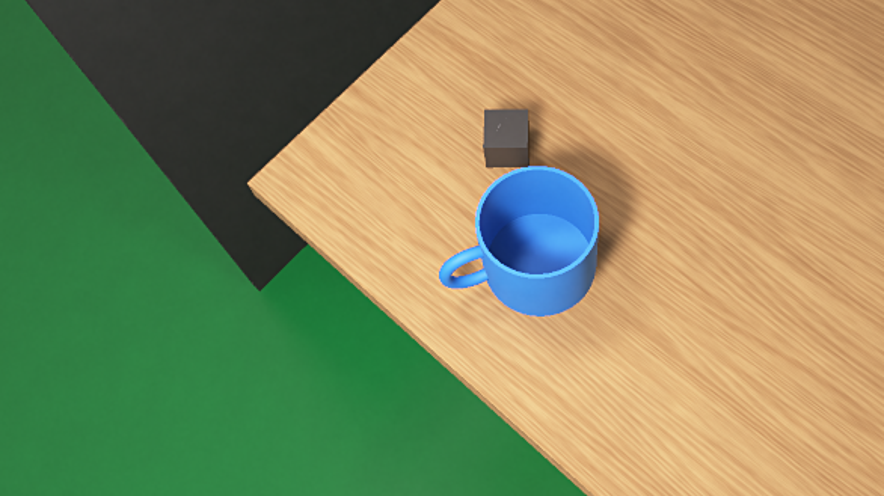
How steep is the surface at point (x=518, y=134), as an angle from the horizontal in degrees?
about 0°
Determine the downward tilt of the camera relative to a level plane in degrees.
about 67°
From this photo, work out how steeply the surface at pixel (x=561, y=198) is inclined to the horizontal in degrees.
about 90°
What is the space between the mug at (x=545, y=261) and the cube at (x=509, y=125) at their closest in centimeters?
about 4.3 cm
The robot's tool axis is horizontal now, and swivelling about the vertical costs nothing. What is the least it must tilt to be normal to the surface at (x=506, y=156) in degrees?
about 0°
